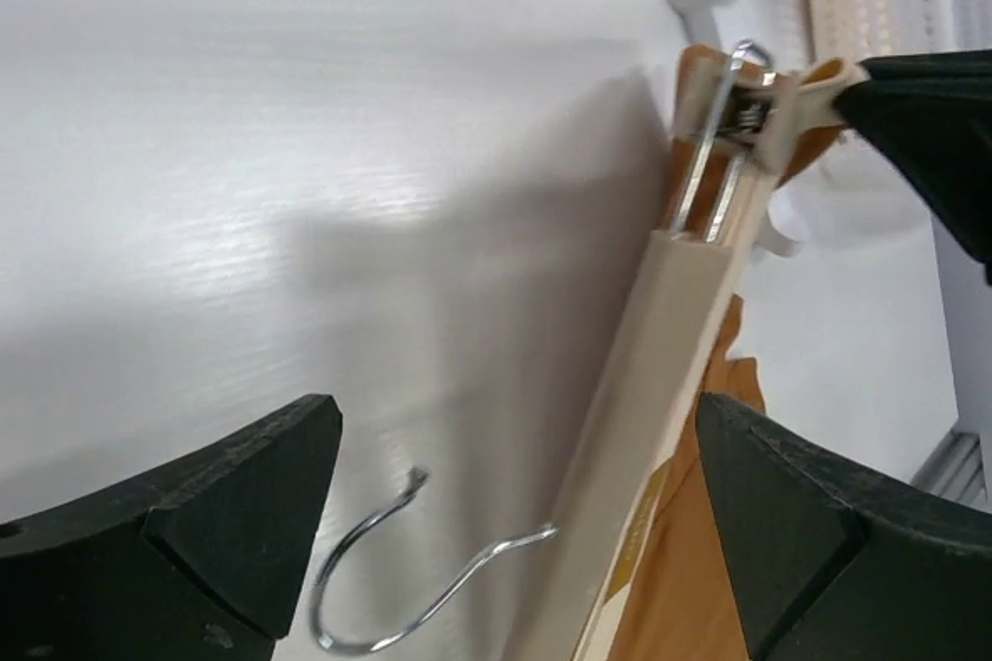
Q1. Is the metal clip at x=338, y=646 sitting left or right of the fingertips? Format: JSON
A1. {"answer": "left"}

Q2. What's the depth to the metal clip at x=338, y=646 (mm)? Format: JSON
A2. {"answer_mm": 226}

